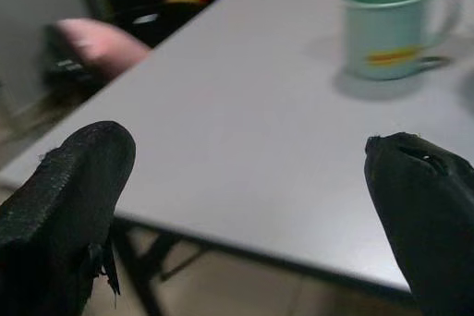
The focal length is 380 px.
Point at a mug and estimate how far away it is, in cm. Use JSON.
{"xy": [386, 38], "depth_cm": 34.8}
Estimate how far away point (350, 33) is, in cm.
36.9
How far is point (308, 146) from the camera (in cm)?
31.6
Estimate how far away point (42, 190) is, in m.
0.064
